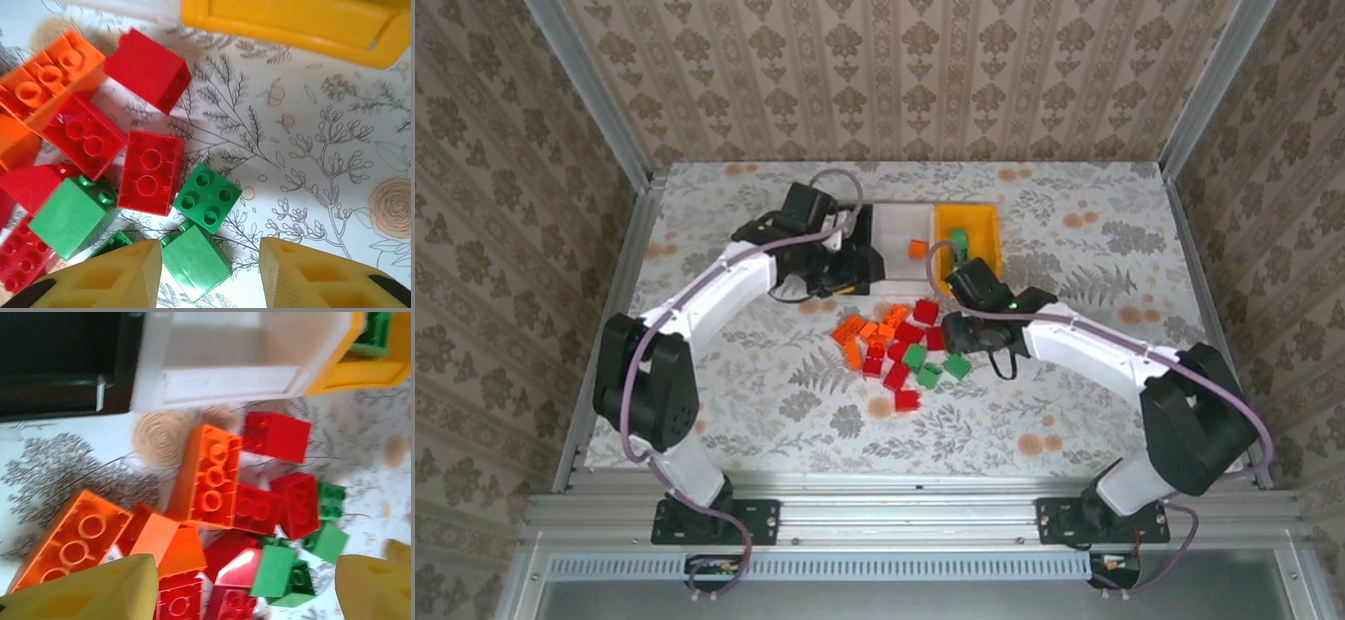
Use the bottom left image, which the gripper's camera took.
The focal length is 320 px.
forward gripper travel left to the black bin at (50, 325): 0.115m
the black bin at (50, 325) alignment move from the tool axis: Left: 0.111m / up: 0.057m
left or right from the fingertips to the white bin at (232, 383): Left
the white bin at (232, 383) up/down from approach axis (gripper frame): Up: 0.023m
